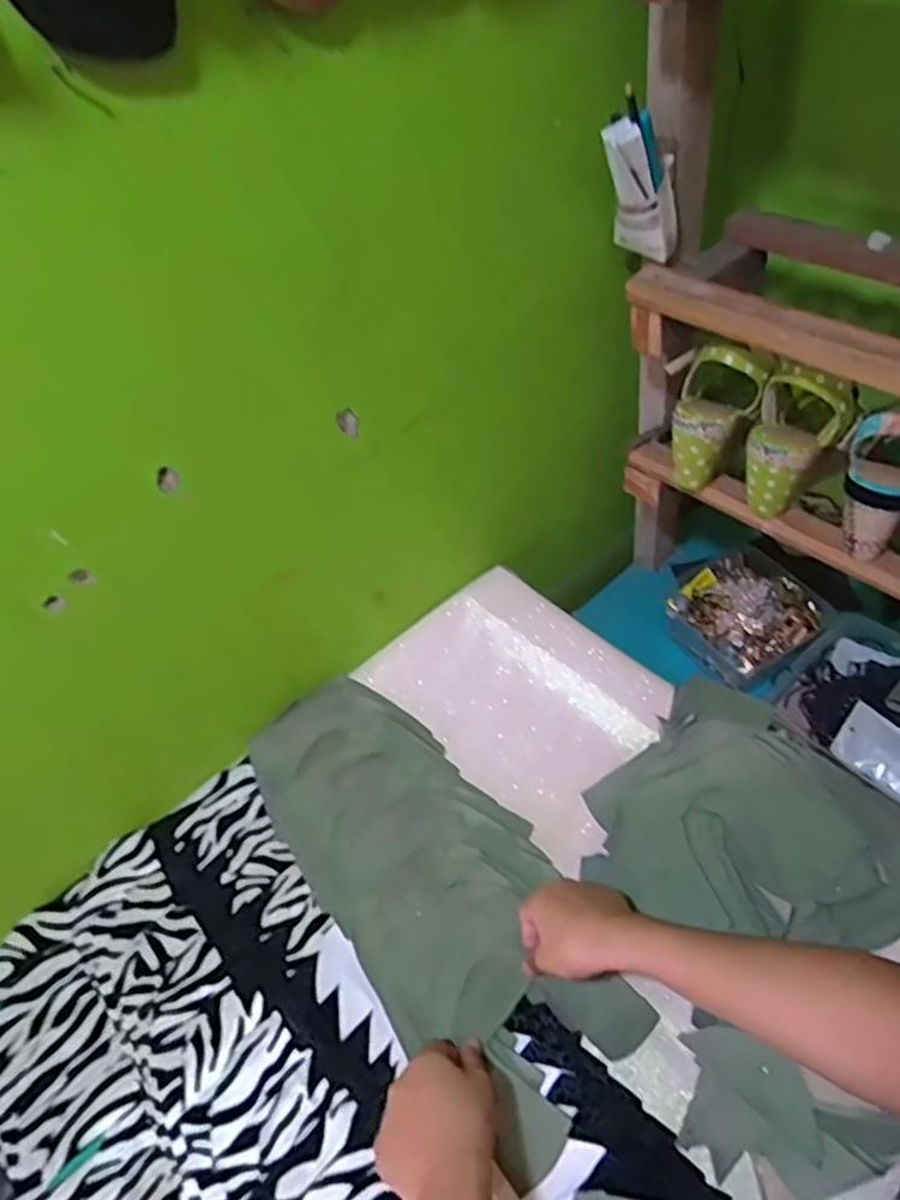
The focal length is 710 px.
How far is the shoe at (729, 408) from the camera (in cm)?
70.6
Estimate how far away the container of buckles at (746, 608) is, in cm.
89.2
